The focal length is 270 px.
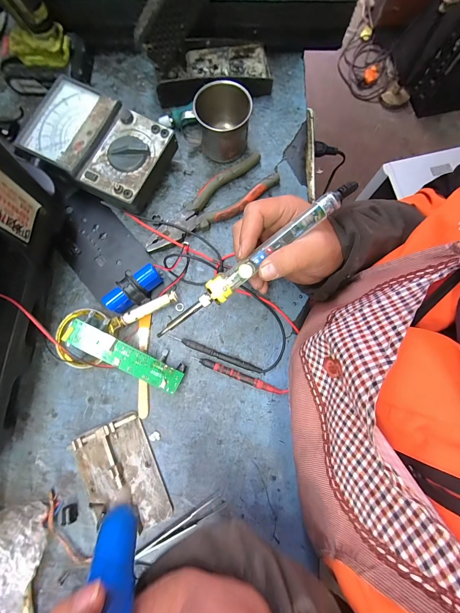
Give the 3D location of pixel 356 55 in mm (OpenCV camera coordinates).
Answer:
(704, -1394, 1486)

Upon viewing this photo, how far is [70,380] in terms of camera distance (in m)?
0.317

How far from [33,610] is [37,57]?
2.098 feet

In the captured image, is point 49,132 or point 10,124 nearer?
point 49,132

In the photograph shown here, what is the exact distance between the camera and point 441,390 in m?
0.161

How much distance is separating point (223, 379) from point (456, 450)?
21.9 cm

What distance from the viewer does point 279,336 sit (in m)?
0.329

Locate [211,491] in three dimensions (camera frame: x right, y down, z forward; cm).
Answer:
(-2.0, 20.7, 30.0)

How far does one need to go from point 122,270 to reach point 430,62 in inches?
69.30

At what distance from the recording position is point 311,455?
0.776ft

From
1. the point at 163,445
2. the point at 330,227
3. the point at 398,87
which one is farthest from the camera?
the point at 398,87

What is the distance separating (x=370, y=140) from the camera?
134.0 cm

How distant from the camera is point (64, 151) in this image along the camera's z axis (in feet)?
1.060

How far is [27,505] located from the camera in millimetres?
292

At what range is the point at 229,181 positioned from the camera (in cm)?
36.3

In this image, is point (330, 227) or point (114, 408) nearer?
point (330, 227)

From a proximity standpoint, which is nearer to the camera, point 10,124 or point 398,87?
point 10,124

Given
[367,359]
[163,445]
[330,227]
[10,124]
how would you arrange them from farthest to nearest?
[10,124] → [163,445] → [330,227] → [367,359]

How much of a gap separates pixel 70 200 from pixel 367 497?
0.442 m

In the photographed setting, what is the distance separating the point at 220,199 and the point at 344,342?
264mm

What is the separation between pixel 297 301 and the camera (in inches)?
13.35

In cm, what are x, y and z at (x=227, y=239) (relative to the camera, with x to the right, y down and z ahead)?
(-0.3, -8.8, 35.2)

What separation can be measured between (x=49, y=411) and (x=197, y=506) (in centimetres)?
20.1
